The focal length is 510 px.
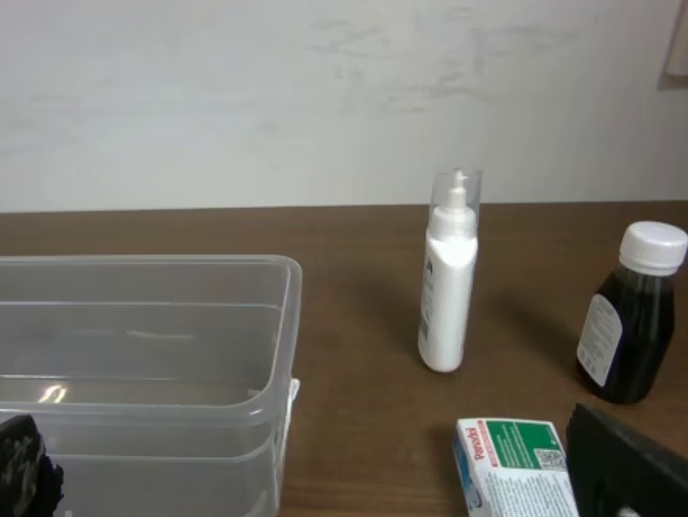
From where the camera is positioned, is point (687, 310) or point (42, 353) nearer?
point (42, 353)

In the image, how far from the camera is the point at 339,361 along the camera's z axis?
0.37 meters

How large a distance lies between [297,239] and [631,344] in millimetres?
336

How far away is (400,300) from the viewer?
1.435 feet

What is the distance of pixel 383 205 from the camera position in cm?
64.3

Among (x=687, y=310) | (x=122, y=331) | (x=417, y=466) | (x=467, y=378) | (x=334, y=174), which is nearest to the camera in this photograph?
(x=417, y=466)

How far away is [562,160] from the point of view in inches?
24.56

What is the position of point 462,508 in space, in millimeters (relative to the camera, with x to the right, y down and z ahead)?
(61, 130, 271)

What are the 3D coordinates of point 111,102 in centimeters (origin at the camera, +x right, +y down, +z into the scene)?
(-27.6, -18.6, 57.1)

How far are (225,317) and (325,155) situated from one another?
13.51 inches

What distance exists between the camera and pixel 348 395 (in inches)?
13.32

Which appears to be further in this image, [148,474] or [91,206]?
[91,206]

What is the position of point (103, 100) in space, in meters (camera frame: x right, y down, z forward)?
(-0.285, -0.187, 0.569)

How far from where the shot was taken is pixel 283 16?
0.54 meters

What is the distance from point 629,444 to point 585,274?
435mm

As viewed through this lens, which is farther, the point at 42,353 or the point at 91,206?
the point at 91,206

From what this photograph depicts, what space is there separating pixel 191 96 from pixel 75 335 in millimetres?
343

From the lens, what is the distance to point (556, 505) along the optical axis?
0.24m

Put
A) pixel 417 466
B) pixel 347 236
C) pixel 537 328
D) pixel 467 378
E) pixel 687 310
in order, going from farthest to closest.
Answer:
pixel 347 236 → pixel 687 310 → pixel 537 328 → pixel 467 378 → pixel 417 466

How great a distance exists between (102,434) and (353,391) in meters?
0.18

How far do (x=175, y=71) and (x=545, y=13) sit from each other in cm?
40.0

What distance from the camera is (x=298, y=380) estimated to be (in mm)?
350

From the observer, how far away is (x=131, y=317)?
0.32 meters
